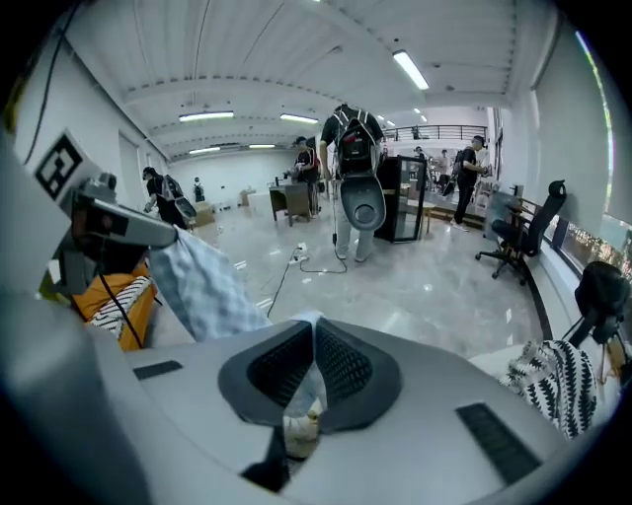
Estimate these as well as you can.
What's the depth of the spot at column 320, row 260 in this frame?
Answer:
About 1.549 m
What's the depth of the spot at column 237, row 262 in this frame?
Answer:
About 1.653 m
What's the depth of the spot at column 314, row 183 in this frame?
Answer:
About 2.722 m
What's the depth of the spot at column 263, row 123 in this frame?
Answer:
About 3.773 m
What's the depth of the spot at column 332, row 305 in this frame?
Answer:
About 1.001 m
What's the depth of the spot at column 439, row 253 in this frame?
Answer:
About 1.433 m
